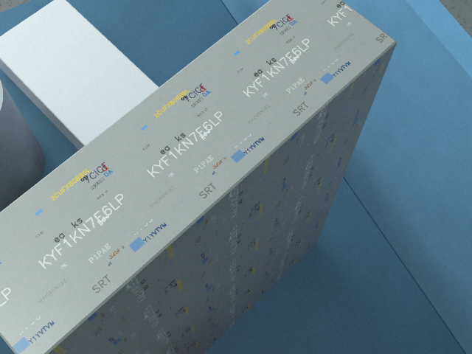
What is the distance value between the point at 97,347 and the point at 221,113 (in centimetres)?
10.8

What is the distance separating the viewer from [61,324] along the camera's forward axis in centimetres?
21.5

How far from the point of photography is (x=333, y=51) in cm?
26.4

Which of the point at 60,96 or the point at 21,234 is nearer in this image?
the point at 21,234

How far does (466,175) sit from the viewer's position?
1.487ft

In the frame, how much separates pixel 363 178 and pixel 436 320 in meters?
0.18

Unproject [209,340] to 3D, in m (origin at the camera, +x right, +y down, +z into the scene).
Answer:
(-0.020, 0.120, 0.451)

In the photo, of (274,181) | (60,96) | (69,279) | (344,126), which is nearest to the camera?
(69,279)

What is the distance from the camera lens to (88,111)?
522mm

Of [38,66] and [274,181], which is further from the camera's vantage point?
[38,66]

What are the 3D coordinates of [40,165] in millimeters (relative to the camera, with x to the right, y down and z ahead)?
(-169, -10, 530)

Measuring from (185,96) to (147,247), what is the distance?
66mm

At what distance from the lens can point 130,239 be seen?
22.8cm

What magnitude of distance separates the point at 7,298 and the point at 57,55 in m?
0.37

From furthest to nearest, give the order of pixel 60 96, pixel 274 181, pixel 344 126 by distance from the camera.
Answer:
pixel 60 96, pixel 344 126, pixel 274 181

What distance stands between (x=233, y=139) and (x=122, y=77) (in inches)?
12.40

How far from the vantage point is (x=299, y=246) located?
46.3cm

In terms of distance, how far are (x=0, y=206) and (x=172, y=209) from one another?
1.089 ft

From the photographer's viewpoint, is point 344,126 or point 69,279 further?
point 344,126

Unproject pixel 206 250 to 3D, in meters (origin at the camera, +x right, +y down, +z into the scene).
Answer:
(-0.013, 0.032, 0.272)

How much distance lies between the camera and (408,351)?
0.48m

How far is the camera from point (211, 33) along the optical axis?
0.60 m

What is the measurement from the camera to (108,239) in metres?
0.23
